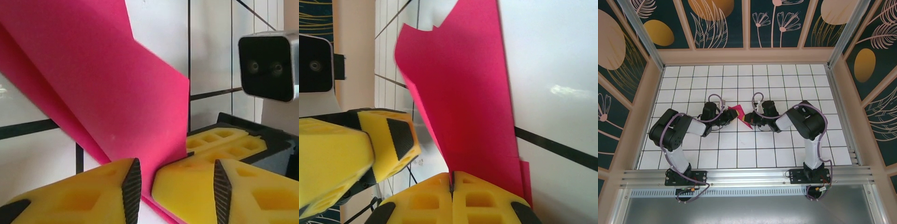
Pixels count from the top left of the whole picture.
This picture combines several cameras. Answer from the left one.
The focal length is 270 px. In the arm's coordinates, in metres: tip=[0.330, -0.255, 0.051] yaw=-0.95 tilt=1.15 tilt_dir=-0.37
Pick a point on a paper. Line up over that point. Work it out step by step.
Paper: at (92, 64)
Where the gripper would land: (96, 157)
Gap right in the picture ≈ -0.009 m
Gap up in the picture ≈ 0.037 m
Picture right, in the arm's axes = (cos(yaw), sin(yaw)) = (cos(-0.95), sin(-0.95)) = (0.582, -0.813)
Picture up, in the arm's axes = (-sin(yaw), cos(yaw)) = (0.813, 0.582)
Move = gap right × picture right + gap up × picture up = -0.009 × (0.582, -0.813) + 0.037 × (0.813, 0.582) = (0.025, 0.029) m
Target = tip + move = (0.330, -0.255) + (0.025, 0.029) = (0.355, -0.226) m
Length of the move = √(0.025² + 0.029²) = 0.038 m
Lined up before moving (within 0.02 m)? 0.038 ≥ 0.02, so no
